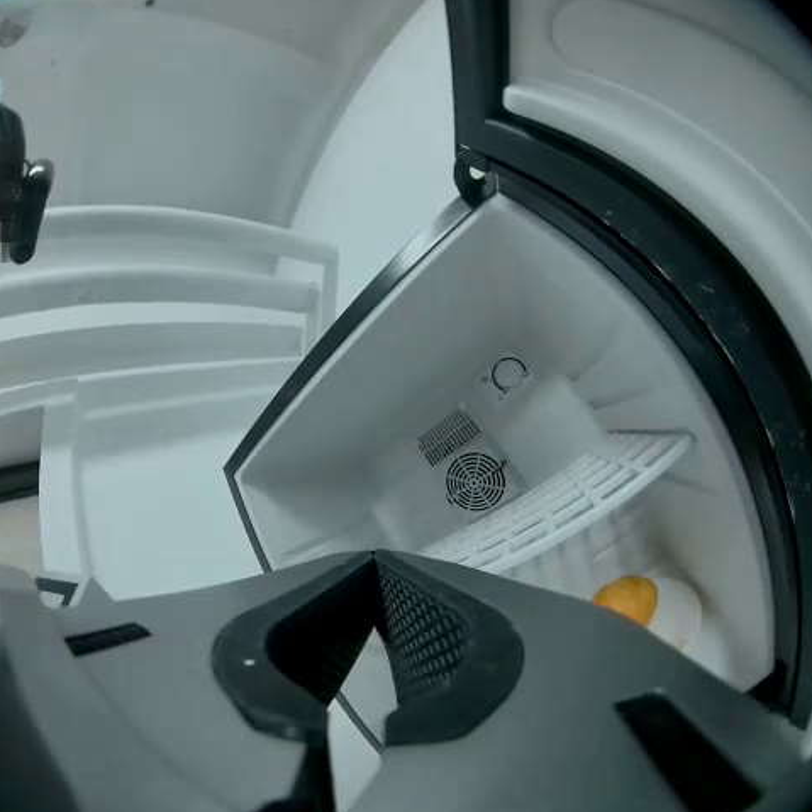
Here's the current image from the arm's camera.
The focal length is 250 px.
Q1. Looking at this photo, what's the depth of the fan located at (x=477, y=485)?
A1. 33.7 cm

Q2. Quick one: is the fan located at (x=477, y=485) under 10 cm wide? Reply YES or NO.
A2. YES

